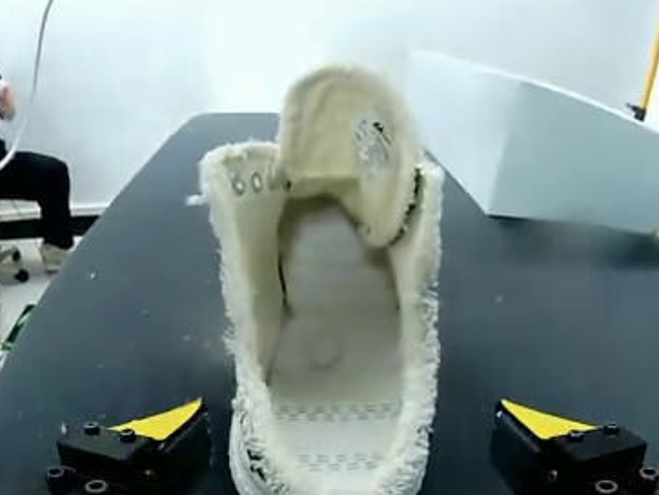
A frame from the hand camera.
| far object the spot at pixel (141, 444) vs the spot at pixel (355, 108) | The spot at pixel (355, 108). |
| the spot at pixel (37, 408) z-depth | 13.9 centimeters. |
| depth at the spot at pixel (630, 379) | 18.1 centimeters. |
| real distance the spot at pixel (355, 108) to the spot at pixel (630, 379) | 23.5 centimeters. |
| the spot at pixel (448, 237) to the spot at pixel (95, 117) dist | 173.4 centimeters. |
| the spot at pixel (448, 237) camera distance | 31.5 centimeters. |
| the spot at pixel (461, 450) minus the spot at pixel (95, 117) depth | -130.2 centimeters. |
